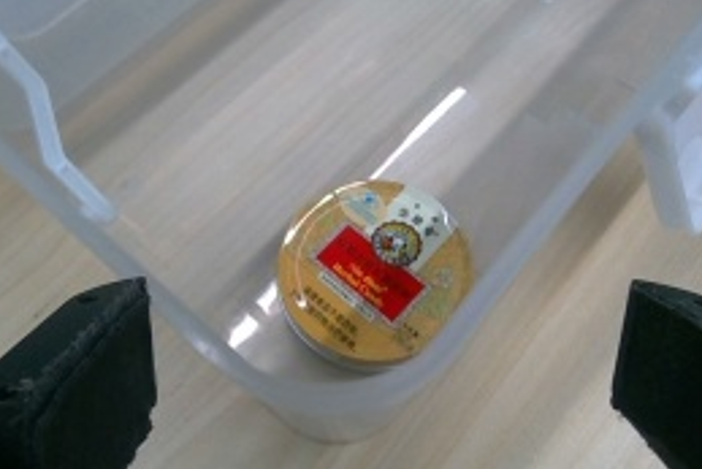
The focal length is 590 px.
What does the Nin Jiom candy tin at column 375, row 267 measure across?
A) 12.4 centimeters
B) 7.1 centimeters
B
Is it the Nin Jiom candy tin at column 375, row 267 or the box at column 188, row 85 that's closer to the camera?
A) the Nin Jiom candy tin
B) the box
A
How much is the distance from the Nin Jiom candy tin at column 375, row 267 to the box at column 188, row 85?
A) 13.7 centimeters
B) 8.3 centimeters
A
